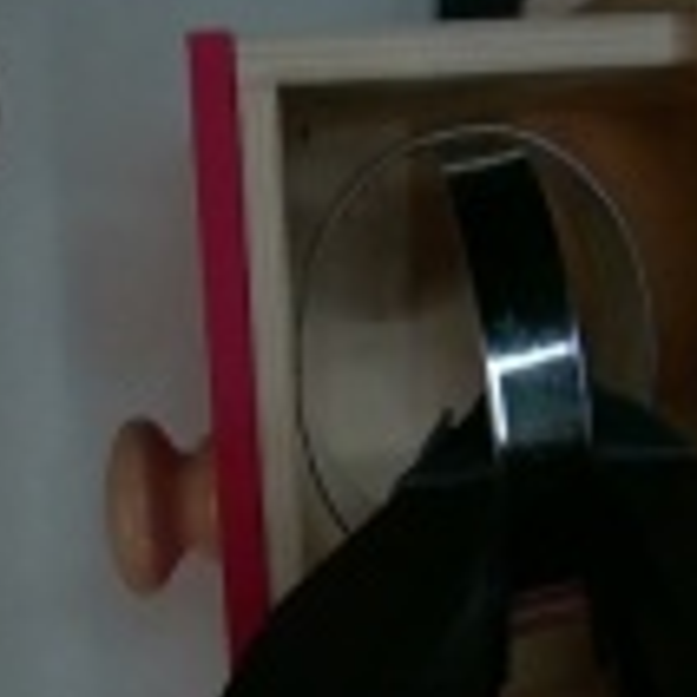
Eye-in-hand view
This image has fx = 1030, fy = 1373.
**How far away from the viewer does the spot at pixel 470,456 sit (mm)? Answer in JSON.**
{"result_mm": 116}

**checking depth order, the spot at pixel 378,614 or the spot at pixel 575,588 nearer the camera? Answer in JSON.**
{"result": "spot at pixel 378,614"}

**From where this photo was taken, how far away is the spot at pixel 654,489 (mm)? Answer in JSON.**
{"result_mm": 104}

**Kindly provide the distance between the spot at pixel 470,456 and the spot at pixel 654,489. In mm, please. Answer in JSON.**
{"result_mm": 21}

**How far would I have to move to get from the spot at pixel 575,588 to the spot at pixel 378,614 in a straight line (mm)? Answer in JSON.**
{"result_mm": 36}

